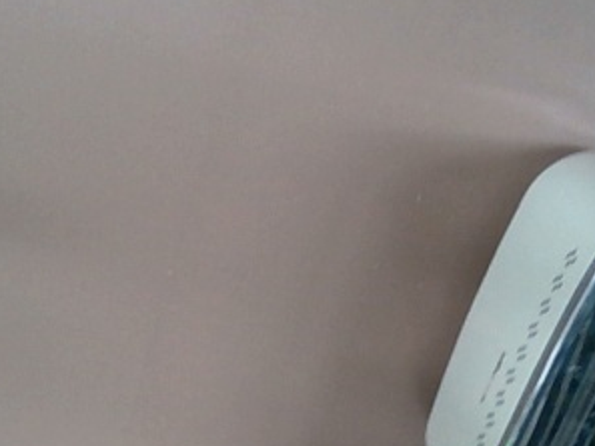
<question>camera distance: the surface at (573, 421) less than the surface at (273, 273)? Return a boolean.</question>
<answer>True</answer>
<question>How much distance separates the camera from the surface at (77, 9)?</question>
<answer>Around 49.7 cm</answer>
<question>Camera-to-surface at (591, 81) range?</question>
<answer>Around 48.6 cm</answer>
